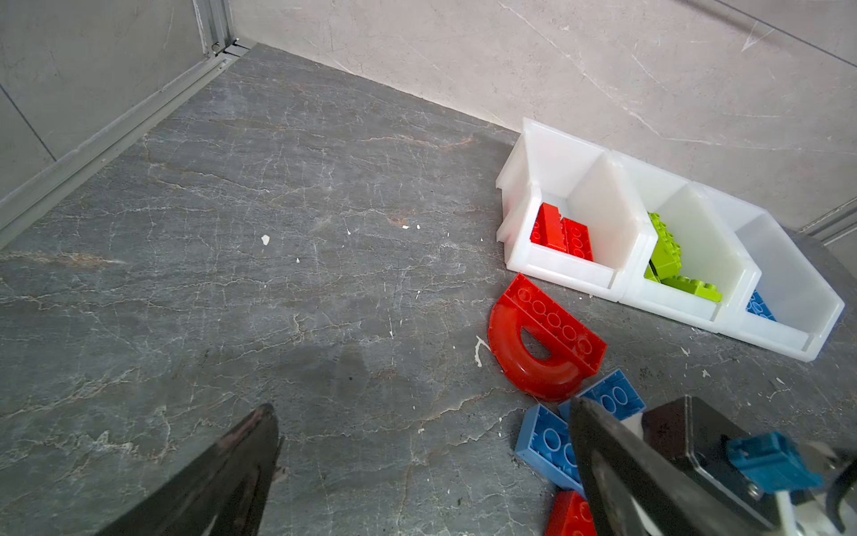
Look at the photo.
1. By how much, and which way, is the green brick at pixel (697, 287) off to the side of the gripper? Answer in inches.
Compared with the fingertips, the green brick at pixel (697, 287) sits off to the side by 11.0in to the right.
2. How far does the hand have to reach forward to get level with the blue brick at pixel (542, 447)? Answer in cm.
Along the gripper's pointing direction, the blue brick at pixel (542, 447) lies ahead of the fingertips by 6.2cm.
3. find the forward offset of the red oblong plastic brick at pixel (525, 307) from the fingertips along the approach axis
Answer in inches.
The red oblong plastic brick at pixel (525, 307) lies ahead of the gripper tips, along the gripper axis, by 6.4in.
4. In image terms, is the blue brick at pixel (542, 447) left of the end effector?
no
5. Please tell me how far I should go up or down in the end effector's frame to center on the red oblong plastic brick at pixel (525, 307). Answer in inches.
The TCP, moving up or down in the gripper frame to center on the red oblong plastic brick at pixel (525, 307), needs to go 3.0in down.
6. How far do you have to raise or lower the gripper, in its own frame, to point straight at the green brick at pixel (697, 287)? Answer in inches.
The gripper's vertical error to the green brick at pixel (697, 287), expressed in its own frame, is 3.1in down.
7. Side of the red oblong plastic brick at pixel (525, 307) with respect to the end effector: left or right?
For alignment with the red oblong plastic brick at pixel (525, 307), the direction of travel is right.
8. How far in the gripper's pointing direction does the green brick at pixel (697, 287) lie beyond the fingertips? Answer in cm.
Along where the gripper points, the separation between its tips and the green brick at pixel (697, 287) is 19.6cm.
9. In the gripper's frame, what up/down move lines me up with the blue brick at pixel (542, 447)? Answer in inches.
In the end effector's frame, the vertical correction needed to align with the blue brick at pixel (542, 447) is 4.3in down.
